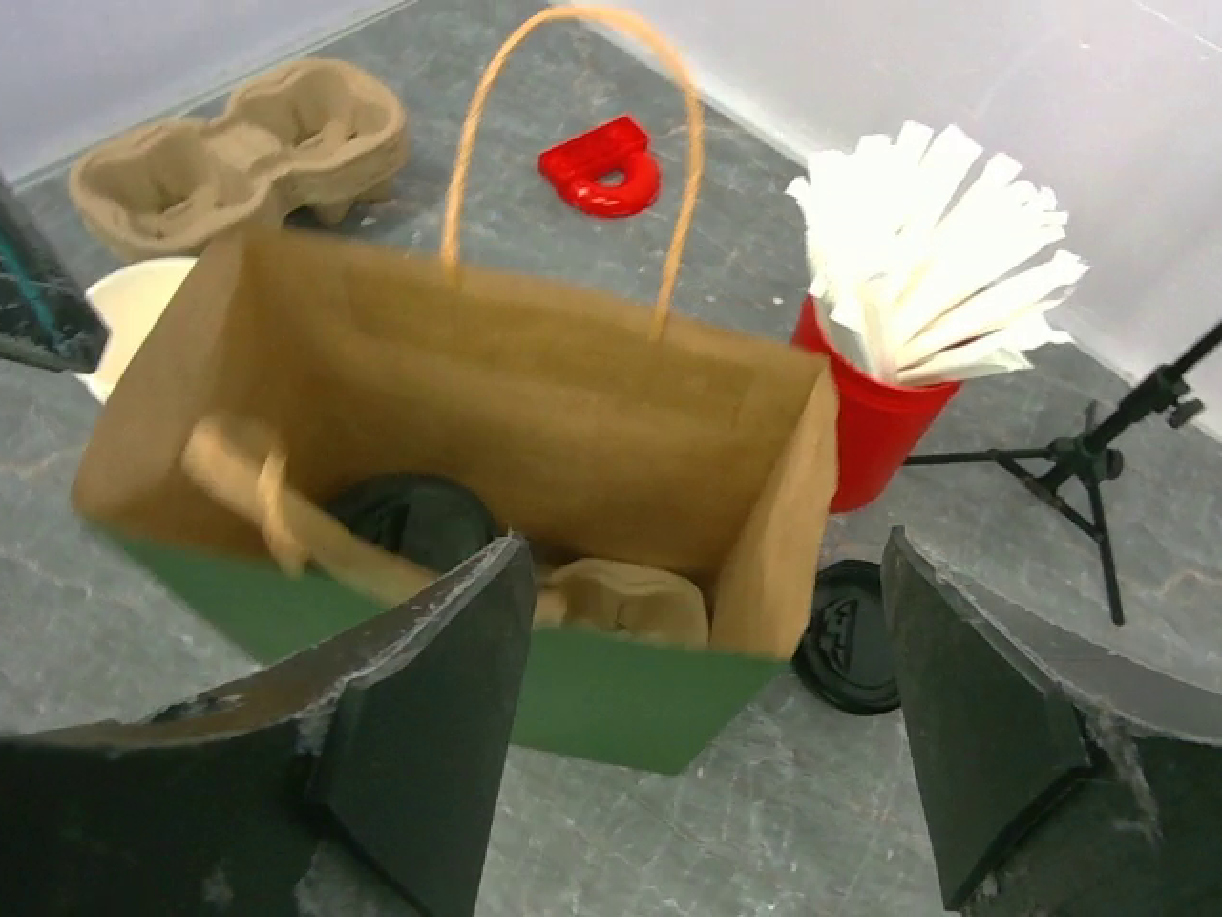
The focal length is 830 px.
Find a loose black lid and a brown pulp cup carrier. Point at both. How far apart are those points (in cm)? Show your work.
Loose black lid: at (846, 642), depth ≈ 50.9 cm
Brown pulp cup carrier: at (245, 153), depth ≈ 55.4 cm
Offset across the image ≈ 51.1 cm
Depth offset = 55.4 - 50.9 = 4.5 cm
Straight-line distance = √(offset across the image² + depth offset²) = √(51.1² + 4.5²) = 51.3 cm
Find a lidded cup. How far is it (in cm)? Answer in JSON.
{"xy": [411, 516], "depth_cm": 38.7}
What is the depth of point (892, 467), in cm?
53.8
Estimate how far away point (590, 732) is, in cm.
39.0
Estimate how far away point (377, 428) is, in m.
0.37
